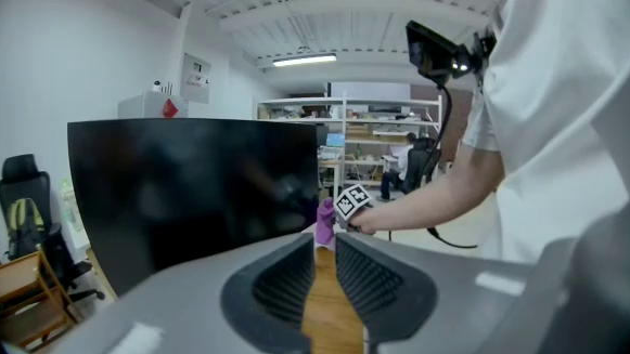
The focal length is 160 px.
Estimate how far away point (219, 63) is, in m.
1.978
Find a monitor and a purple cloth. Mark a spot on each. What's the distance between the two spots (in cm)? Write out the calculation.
Monitor: pixel (169, 193), depth ≈ 23.0 cm
Purple cloth: pixel (325, 210), depth ≈ 58.1 cm
Offset across the image ≈ 32.7 cm
Depth offset = 58.1 - 23.0 = 35.1 cm
Straight-line distance = sqrt(offset across the image^2 + depth offset^2) = sqrt(32.7^2 + 35.1^2) = 48.0 cm
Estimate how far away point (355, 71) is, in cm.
313.8
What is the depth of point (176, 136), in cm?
24.0
